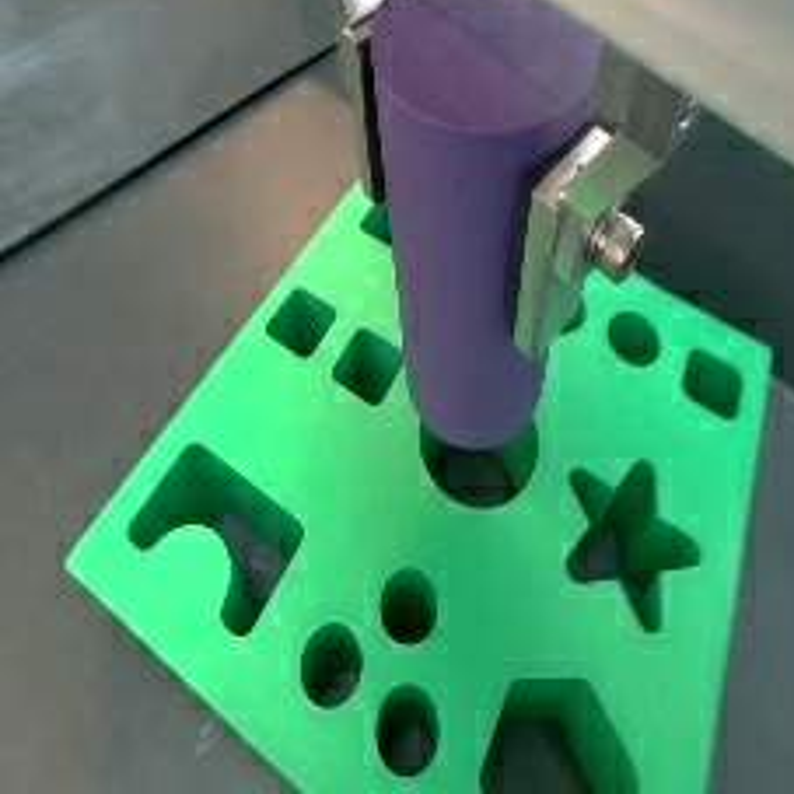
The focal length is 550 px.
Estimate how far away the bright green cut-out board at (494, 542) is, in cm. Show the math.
Physical span ≈ 23.7 cm
Edge pixels: (163, 437), (733, 618)
Span in pixels = √((733 − 163)² + (618 − 437)²) = 598 px
Depth = focal length × physical span ÷ span in pixels = 550 × 23.7 ÷ 598 = 21.8 cm
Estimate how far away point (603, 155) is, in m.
0.108
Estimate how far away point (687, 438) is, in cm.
24.5
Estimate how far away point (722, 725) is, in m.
0.235
